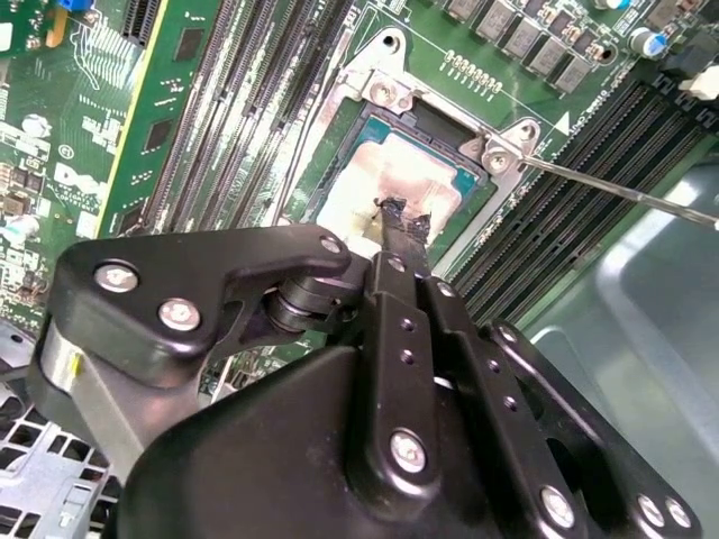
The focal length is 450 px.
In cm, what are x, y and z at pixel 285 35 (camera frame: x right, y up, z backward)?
(-2.2, 7.1, -13.5)

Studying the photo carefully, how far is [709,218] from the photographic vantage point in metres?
0.091

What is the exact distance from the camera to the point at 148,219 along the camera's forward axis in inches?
6.58

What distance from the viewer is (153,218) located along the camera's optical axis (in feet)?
0.549

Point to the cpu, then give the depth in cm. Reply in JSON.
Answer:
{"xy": [387, 173], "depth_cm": 15.5}

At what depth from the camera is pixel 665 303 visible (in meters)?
0.154

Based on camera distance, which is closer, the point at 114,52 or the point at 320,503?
the point at 320,503

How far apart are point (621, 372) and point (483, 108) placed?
0.105 m

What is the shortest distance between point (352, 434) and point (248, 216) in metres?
0.119

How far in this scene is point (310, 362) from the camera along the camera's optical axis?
8.0cm

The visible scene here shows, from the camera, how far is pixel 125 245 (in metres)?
0.077

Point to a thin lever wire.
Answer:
[629,192]

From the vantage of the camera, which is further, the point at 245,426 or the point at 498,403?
the point at 498,403

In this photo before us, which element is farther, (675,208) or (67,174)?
(67,174)

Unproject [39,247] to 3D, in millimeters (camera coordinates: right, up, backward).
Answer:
(-131, 8, -181)

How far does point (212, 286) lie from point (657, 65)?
15.2cm

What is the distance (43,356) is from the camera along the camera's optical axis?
7.5cm

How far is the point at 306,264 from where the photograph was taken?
0.103 metres

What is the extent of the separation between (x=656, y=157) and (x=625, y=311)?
0.057m
